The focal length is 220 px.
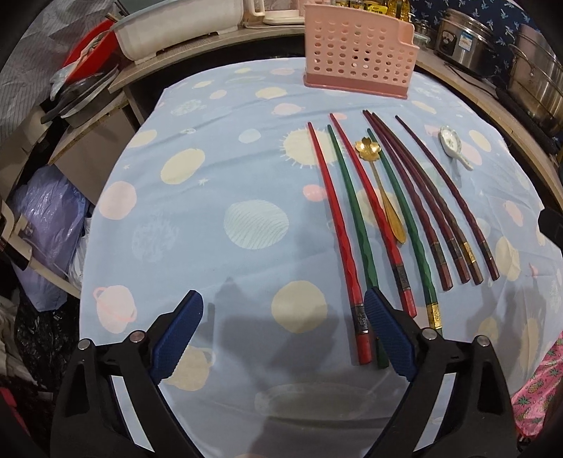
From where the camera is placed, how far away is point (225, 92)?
0.298 m

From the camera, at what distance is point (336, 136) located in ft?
0.722

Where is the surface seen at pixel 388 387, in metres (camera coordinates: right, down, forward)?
(0.069, 0.102, 0.100)

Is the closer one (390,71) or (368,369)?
(368,369)

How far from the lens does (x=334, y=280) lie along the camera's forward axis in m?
0.141

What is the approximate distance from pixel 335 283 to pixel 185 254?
4.43 inches

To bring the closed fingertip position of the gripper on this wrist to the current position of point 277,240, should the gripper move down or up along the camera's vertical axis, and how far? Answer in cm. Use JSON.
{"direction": "up", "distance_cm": 2.6}

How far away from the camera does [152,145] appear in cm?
23.3

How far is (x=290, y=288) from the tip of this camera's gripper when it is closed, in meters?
0.012

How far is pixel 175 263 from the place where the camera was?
5.98 inches

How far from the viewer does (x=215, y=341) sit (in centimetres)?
12.3

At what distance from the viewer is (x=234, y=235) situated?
162mm

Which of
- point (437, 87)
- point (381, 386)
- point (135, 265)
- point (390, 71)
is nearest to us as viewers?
point (381, 386)

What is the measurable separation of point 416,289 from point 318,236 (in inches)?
3.33

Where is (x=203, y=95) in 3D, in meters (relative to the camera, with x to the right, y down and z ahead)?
(-0.135, -0.229, 0.304)

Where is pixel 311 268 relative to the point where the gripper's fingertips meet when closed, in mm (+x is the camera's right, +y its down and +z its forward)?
(21, -7, 16)

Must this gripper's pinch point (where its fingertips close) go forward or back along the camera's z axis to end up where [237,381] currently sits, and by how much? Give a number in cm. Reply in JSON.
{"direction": "back", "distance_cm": 2.1}

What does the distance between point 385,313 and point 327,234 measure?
8.2 centimetres

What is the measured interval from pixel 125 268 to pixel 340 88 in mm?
372

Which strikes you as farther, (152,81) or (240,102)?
(152,81)

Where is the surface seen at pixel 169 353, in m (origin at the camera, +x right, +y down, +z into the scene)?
(-0.047, 0.052, 0.070)

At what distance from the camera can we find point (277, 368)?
11.4cm

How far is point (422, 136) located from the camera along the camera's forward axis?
0.223 metres

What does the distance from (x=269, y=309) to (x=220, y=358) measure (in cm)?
4.7

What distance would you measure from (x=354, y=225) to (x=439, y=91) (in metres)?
0.479

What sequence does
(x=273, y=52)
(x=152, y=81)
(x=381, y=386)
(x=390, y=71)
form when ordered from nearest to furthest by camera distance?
(x=381, y=386), (x=390, y=71), (x=152, y=81), (x=273, y=52)

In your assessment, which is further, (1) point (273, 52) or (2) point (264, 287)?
(1) point (273, 52)
